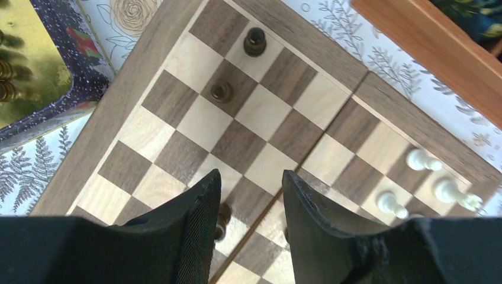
**which of the board at pixel column 314, row 119 and the small dark brown wooden chessman at pixel column 255, row 41 does the camera see from farther away**
The board.

**Find the true width of the small dark brown wooden chessman at pixel column 255, row 41.**
1.4 centimetres.

